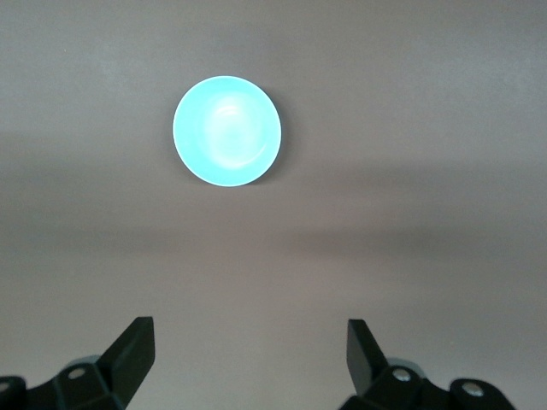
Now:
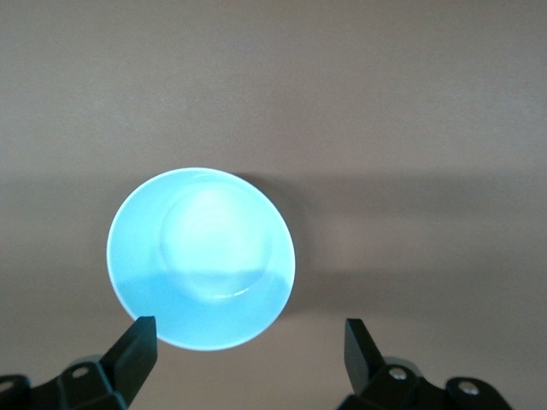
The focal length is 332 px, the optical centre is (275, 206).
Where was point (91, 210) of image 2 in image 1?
[153, 110]
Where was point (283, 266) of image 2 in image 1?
[274, 141]
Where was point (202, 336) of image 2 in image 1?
[227, 183]
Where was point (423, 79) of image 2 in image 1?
[360, 27]
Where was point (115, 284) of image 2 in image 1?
[177, 147]
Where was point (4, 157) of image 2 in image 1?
[98, 75]
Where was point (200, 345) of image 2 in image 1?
[226, 186]
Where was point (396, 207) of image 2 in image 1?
[343, 109]
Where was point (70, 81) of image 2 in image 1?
[141, 25]
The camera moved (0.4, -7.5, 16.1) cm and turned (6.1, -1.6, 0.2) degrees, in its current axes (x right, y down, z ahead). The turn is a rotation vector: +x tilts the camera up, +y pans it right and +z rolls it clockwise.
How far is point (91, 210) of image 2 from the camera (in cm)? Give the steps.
Same point in image 1: (153, 110)
Lens distortion: small
Corrected for the turn = (153, 110) rotated by (-6.1, 1.6, -0.2) degrees = (166, 148)
Shift in x = 166 - 91 = 75 px
Pixels from centre = 166 - 275 = -109 px
Depth = (focal length · move right - pixels from centre · move ahead) / shift = (332 · 0.4 - (-109) · 16.1) / 75 = (132.8 - (-1754.9)) / 75 = 1887.7 / 75 = 25.2 cm
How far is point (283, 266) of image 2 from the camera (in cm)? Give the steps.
Same point in image 1: (274, 141)
Lens distortion: small
Corrected for the turn = (274, 141) rotated by (-6.1, 1.6, -0.2) degrees = (283, 177)
Shift in y = 177 - 266 = -89 px
Pixels from centre = 177 - 206 = -29 px
Depth = (focal length · move down - pixels from centre · move ahead) / shift = (332 · (-7.5) - (-29) · 16.1) / (-89) = (-2490 - (-466.9)) / (-89) = -2023.1 / (-89) = 22.7 cm
